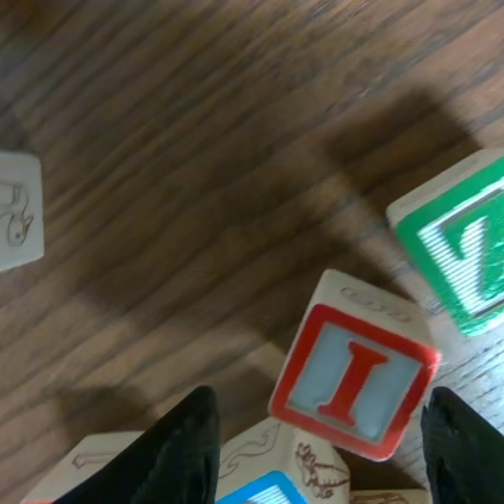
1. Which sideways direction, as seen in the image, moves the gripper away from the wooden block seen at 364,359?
Left.
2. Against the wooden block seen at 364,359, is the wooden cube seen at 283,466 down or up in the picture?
Down.
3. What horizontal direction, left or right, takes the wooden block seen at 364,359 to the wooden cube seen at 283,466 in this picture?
Left.
